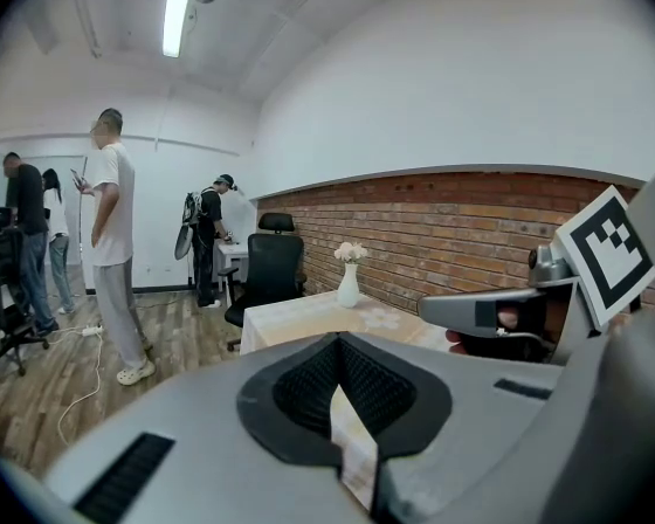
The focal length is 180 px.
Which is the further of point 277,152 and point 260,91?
point 260,91

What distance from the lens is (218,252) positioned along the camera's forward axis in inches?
89.58

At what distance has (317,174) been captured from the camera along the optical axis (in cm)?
124.3

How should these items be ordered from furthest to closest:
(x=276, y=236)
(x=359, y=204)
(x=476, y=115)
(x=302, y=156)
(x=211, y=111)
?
1. (x=211, y=111)
2. (x=276, y=236)
3. (x=302, y=156)
4. (x=359, y=204)
5. (x=476, y=115)

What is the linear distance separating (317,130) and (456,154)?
1.099 metres

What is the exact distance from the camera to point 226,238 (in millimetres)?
2130

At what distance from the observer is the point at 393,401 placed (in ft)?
0.214

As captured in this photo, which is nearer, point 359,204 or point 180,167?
point 359,204

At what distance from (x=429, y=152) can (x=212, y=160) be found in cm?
279.1

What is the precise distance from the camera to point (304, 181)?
1368 millimetres

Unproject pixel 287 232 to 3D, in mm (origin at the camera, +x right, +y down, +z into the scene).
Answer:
(-412, -301, 1758)

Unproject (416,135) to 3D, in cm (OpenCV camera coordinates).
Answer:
(42.9, -60.5, 66.6)

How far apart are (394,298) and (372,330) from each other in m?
0.424

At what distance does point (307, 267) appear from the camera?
1.632 metres

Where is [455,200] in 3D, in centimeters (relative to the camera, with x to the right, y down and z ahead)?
(61.4, -28.6, 70.0)

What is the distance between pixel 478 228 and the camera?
2.082 ft

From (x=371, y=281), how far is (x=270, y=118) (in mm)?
2480

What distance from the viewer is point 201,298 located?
1.963 m

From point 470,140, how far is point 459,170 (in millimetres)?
140

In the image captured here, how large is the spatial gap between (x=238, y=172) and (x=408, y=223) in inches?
103.93

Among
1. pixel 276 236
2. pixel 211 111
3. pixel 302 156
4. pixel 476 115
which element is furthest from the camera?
pixel 211 111

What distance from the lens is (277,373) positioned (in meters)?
0.068

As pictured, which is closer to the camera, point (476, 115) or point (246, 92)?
point (476, 115)
